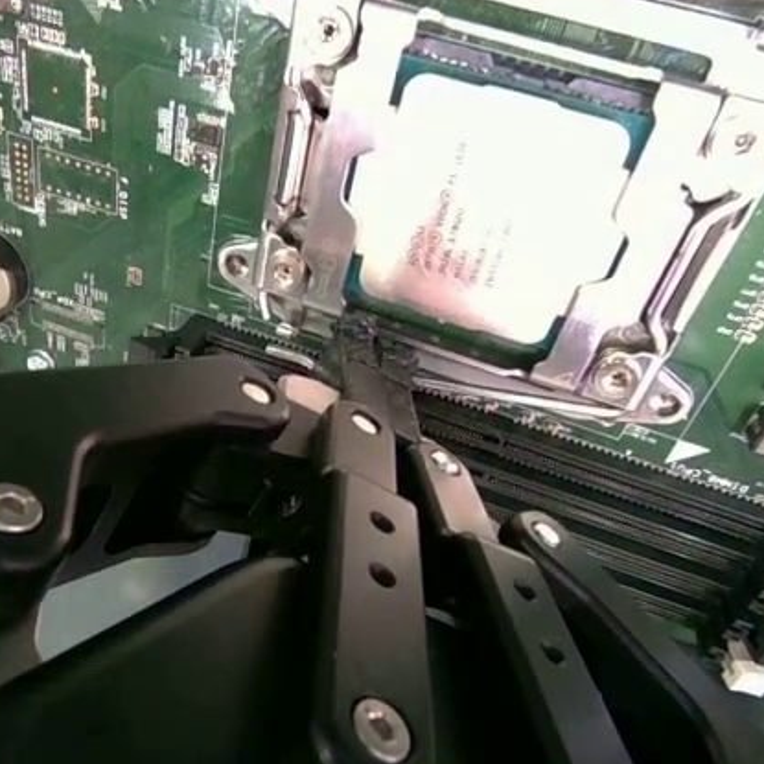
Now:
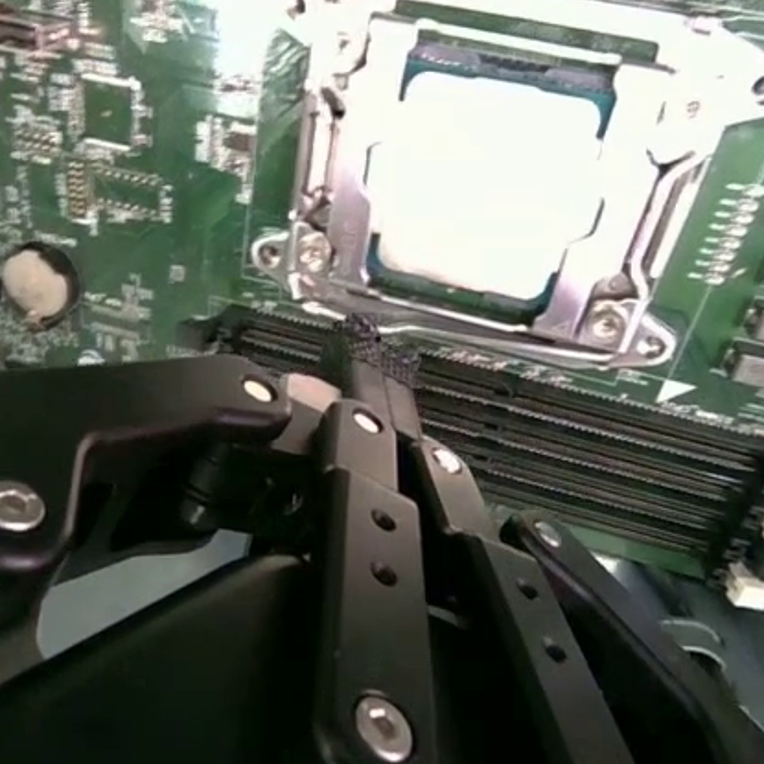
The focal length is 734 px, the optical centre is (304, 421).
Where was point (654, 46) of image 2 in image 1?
[706, 62]
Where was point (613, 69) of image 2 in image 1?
[654, 85]
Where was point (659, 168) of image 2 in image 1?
[696, 208]
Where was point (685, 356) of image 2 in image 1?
[702, 416]
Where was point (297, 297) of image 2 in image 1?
[266, 317]
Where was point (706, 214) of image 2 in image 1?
[745, 263]
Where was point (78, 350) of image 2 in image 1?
[26, 349]
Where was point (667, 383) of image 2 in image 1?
[678, 444]
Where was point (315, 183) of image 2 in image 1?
[290, 191]
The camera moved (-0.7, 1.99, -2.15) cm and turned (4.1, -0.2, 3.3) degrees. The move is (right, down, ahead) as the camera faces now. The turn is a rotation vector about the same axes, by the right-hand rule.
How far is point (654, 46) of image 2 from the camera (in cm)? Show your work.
Same point in image 1: (706, 62)
Lens distortion: small
Without the rotation = (706, 62) rotated by (-4.1, 0.2, -3.3) degrees = (677, 103)
Parallax in y = 103 − 46 = 57 px
Pixels from centre = 103 − 421 = -318 px
Depth = (focal length × move down − pixels from centre × move ahead) / parallax = (734 × 1.99 − (-318) × (-2.15)) / 57 = (1460.66 − 683.7) / 57 = 776.96 / 57 = 13.6 cm
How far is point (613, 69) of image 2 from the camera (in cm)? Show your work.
Same point in image 1: (654, 85)
Lens distortion: small
Without the rotation = (654, 85) rotated by (-4.1, 0.2, -3.3) degrees = (629, 127)
Parallax in y = 127 − 69 = 58 px
Pixels from centre = 127 − 421 = -294 px
Depth = (focal length × move down − pixels from centre × move ahead) / parallax = (734 × 1.99 − (-294) × (-2.15)) / 58 = (1460.66 − 632.1) / 58 = 828.56 / 58 = 14.3 cm
